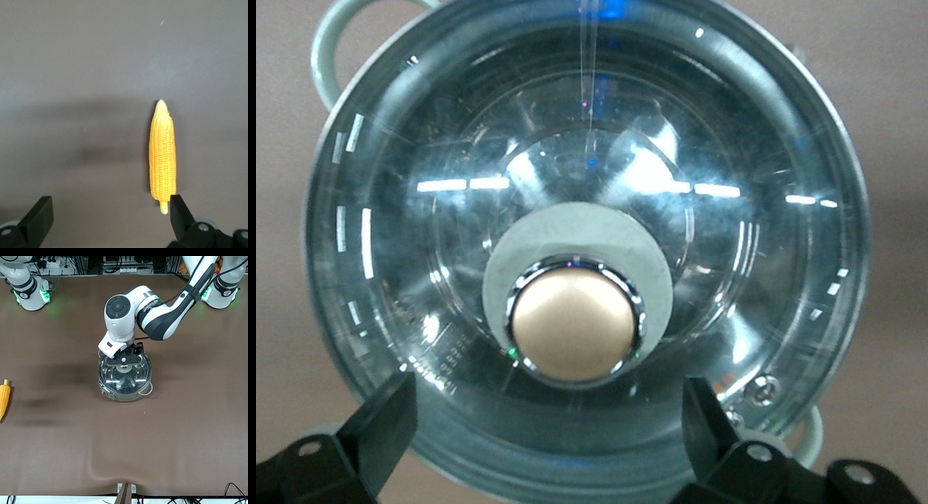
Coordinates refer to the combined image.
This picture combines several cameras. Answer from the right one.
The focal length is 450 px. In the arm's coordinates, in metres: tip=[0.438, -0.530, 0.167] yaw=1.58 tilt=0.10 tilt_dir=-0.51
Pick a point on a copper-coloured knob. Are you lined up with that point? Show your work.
Copper-coloured knob: at (575, 322)
Spot straight below the gripper: (575, 274)
Gap right in the image ≈ 0.011 m
Gap up in the image ≈ 0.038 m, after correcting for the viewing angle (in raw pixels, the point is below the landing spot)
Image right, in the arm's axes = (cos(yaw), sin(yaw)) = (cos(1.58), sin(1.58)) = (-0.009, 1.000)
Image up, in the arm's axes = (-sin(yaw), cos(yaw)) = (-1.000, -0.009)
Move = gap right × image right + gap up × image up = 0.011 × (-0.009, 1.000) + 0.038 × (-1.000, -0.009) = (-0.038, 0.011) m
Goal = tip + move = (0.438, -0.530) + (-0.038, 0.011) = (0.400, -0.519) m
Distance to move = √((-0.038)² + 0.011²) = 0.040 m
Lined up (within 0.02 m)? 0.040 ≥ 0.02, so no
